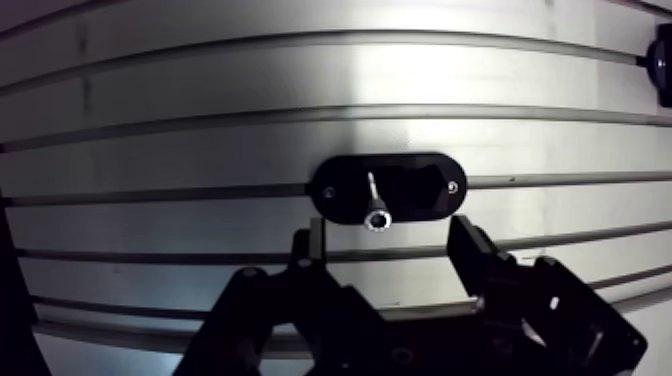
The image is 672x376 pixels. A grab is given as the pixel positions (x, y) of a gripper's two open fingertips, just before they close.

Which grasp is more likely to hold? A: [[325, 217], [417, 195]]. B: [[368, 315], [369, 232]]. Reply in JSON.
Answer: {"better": "A", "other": "misses"}

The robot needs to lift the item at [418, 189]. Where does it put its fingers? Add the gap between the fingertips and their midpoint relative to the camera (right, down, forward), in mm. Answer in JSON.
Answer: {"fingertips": [[382, 151], [383, 247]], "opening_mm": 60, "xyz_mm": [37, 6, 230]}

